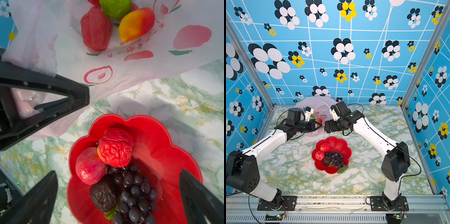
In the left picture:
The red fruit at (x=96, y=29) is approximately 7.3 cm in width.
